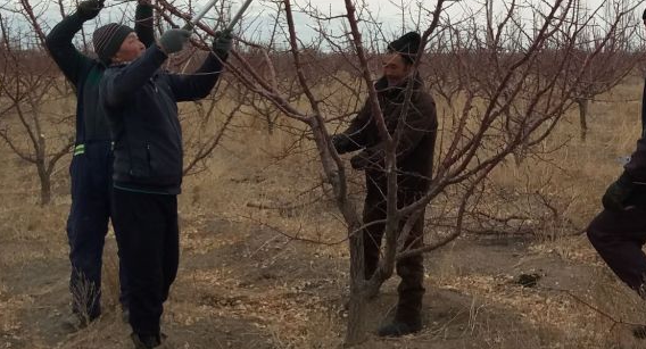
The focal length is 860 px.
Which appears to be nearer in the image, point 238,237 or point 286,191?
point 238,237

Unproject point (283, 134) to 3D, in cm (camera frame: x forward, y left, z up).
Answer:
(1185, 54, 55)

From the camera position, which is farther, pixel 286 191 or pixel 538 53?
pixel 286 191

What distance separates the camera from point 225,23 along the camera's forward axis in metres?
3.32

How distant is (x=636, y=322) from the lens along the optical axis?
375 cm

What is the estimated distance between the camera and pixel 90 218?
13.6ft

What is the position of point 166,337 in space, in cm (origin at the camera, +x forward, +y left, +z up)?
(396, 72, -75)

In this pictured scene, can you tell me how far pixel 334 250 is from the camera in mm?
5821

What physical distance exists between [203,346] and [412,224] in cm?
117

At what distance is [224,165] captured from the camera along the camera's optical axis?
990 centimetres

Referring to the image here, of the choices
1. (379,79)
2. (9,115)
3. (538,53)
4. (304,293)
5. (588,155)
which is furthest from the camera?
(9,115)

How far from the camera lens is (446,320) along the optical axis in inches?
168

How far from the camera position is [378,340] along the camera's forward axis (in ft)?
12.8

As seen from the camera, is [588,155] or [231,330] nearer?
[231,330]

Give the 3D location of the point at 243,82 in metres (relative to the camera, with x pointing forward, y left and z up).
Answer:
(3.02, 0.28, 0.32)

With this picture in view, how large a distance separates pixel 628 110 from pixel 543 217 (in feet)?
37.4

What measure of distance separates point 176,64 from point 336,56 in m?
1.77

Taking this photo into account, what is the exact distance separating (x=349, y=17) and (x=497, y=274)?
2.93m

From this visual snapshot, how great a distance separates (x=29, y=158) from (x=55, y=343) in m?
3.72

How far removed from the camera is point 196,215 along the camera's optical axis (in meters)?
7.07

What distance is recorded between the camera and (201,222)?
6862mm

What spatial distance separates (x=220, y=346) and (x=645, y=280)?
1.87 m

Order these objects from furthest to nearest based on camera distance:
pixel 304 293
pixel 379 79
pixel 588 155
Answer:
pixel 588 155
pixel 304 293
pixel 379 79
